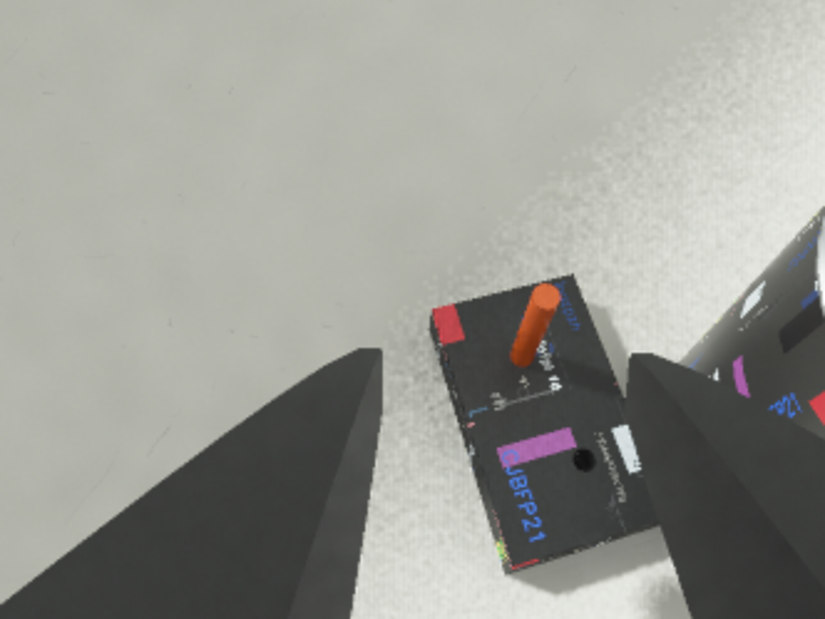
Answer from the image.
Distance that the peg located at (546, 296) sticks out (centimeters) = 4.0
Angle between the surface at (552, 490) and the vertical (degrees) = 90
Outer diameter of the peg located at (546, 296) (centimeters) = 0.7
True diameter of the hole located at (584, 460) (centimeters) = 0.6
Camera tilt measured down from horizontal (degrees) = 66
